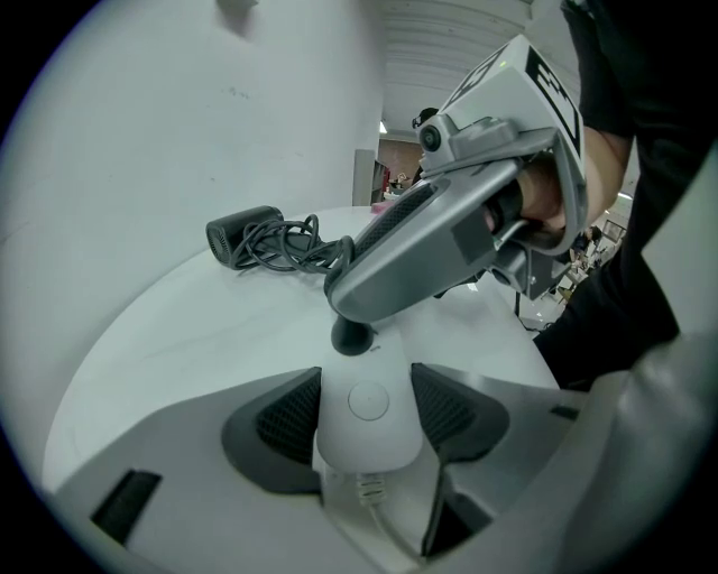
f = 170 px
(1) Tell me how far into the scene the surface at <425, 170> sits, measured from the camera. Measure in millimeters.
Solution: about 108 millimeters
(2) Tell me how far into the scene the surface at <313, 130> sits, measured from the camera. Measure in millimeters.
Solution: about 479 millimeters
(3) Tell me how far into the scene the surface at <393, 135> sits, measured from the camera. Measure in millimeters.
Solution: about 4058 millimeters
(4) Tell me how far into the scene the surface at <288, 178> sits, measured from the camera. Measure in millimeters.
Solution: about 456 millimeters
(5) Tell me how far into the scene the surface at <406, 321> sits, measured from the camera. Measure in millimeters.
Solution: about 164 millimeters
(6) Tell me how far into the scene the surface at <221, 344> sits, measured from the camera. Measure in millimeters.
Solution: about 123 millimeters
